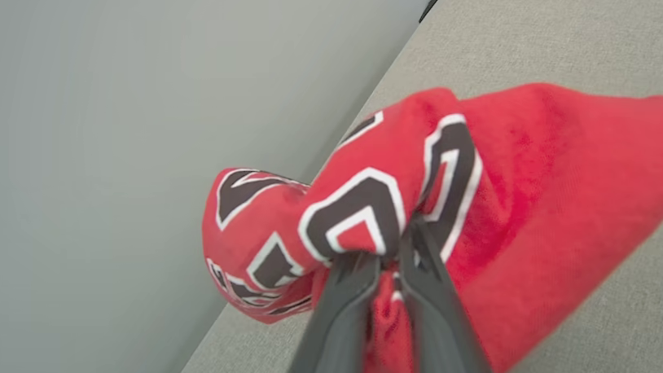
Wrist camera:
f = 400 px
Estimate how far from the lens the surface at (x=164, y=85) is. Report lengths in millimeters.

459

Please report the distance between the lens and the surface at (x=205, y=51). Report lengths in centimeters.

47.7

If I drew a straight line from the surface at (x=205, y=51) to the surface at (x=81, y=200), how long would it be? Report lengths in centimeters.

21.2

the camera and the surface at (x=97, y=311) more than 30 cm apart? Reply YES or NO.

YES.

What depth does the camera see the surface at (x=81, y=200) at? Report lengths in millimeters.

446

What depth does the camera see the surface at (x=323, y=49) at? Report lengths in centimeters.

60.3

